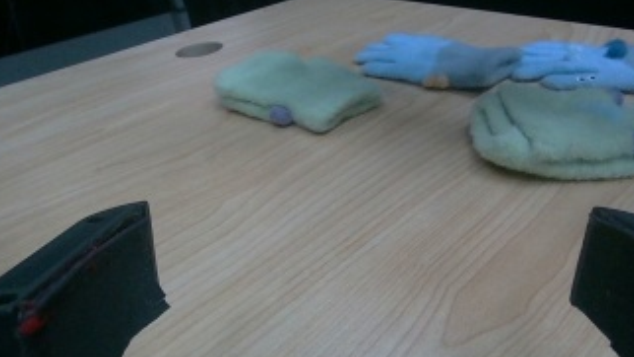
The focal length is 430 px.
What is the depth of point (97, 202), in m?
0.24
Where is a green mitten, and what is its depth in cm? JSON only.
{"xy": [286, 89], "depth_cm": 29.0}
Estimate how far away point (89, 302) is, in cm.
7.0
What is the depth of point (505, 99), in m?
0.23
